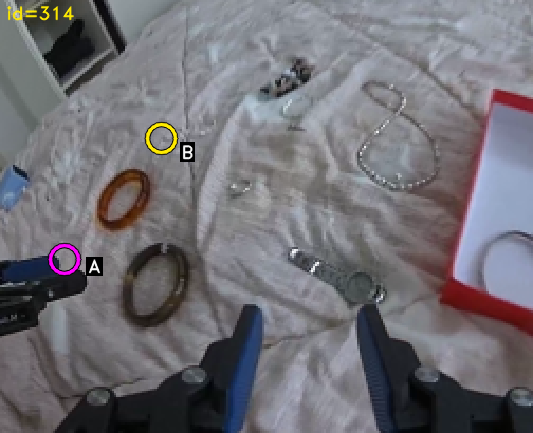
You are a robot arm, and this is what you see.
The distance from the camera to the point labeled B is 15 inches.
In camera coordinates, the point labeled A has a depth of 13 inches.
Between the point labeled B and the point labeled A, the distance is 7 inches.
